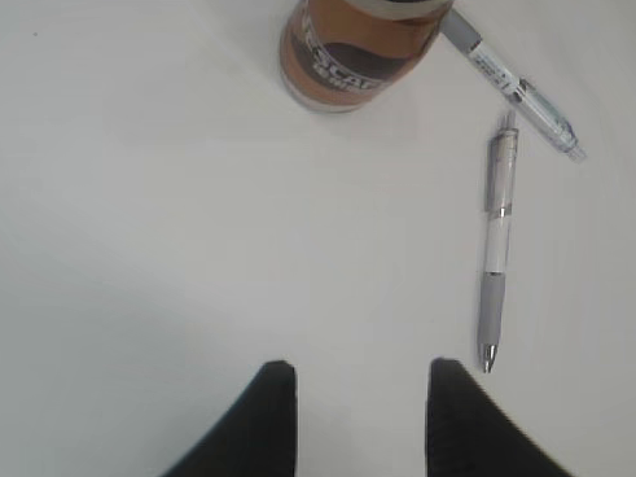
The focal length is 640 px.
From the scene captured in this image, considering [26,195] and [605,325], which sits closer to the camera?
[26,195]

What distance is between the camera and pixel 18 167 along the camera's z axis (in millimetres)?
296

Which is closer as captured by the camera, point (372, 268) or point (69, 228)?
point (69, 228)

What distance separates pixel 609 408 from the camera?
378mm

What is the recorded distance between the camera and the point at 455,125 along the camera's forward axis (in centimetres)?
36.1

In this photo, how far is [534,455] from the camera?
0.084 meters

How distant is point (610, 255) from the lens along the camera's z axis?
0.385 metres

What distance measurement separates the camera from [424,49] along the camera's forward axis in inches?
10.23

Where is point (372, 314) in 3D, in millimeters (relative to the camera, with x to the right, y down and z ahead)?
(29, 41, 340)

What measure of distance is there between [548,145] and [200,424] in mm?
252

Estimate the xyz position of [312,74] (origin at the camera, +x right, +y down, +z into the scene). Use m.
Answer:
(-0.002, -0.075, 0.294)

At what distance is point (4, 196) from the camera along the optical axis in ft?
0.965

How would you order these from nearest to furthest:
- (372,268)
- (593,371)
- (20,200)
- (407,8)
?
(407,8) < (20,200) < (372,268) < (593,371)

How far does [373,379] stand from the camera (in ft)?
1.107

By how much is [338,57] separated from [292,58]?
0.152 feet

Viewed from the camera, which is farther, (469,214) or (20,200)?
(469,214)

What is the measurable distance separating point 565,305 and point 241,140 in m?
0.212

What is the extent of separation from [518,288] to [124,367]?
0.218 m

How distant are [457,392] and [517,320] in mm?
280

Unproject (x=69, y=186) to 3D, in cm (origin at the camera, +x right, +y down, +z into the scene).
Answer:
(-11.4, -2.4, 30.2)

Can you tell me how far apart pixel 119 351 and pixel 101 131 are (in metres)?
0.104

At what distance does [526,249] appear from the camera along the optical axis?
0.369 meters

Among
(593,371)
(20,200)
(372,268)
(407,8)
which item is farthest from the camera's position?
(593,371)
